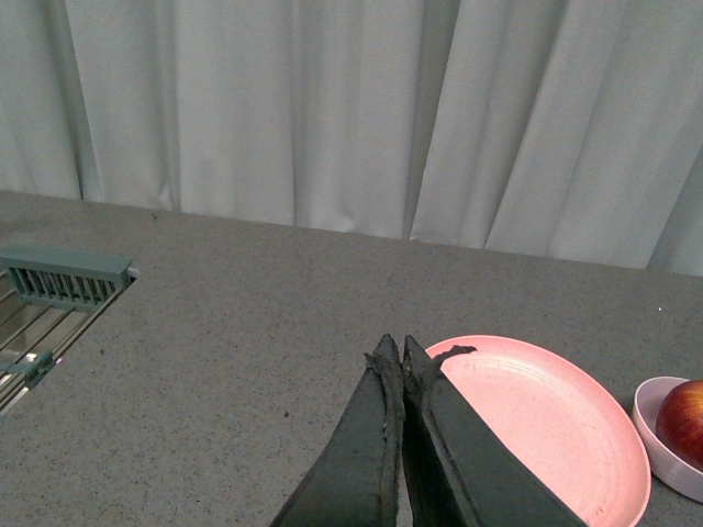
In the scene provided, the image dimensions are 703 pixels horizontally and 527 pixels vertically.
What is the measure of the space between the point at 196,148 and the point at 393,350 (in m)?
0.712

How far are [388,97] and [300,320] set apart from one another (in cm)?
33.9

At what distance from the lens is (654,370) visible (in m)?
0.523

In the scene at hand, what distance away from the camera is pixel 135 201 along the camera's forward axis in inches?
31.15

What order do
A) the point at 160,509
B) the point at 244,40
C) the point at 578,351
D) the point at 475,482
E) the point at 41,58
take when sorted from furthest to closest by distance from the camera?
the point at 41,58
the point at 244,40
the point at 578,351
the point at 160,509
the point at 475,482

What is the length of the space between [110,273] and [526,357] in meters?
0.558

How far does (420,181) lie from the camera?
0.700m

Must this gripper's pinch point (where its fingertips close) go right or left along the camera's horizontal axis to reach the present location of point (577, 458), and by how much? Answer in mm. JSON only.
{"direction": "right", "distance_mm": 201}

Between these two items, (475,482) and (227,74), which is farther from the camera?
(227,74)

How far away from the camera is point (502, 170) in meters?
0.669

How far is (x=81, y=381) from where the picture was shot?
1.494 ft

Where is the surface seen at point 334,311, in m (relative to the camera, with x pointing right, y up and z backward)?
(-0.022, -0.053, -0.574)

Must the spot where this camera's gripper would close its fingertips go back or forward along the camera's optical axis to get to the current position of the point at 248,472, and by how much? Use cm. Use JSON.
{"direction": "forward", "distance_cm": 27.8}

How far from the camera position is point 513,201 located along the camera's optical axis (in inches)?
26.51

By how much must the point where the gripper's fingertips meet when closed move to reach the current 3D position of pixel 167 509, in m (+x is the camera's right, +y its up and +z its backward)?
(-0.159, -0.175, -0.249)

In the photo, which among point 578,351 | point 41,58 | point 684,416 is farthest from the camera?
point 41,58

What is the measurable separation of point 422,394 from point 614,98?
2.194 ft

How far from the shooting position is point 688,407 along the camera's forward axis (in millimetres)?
390

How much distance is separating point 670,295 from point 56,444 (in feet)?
2.656

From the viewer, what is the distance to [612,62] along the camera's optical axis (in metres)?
0.568

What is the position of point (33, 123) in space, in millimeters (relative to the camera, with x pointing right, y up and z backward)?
(-532, 246, -727)

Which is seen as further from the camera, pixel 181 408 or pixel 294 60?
pixel 294 60

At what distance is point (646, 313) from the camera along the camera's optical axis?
2.032 ft

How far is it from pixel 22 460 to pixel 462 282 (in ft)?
1.797

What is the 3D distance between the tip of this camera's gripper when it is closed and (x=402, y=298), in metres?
0.510

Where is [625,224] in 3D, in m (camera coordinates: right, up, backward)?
(0.429, 0.072, -0.680)
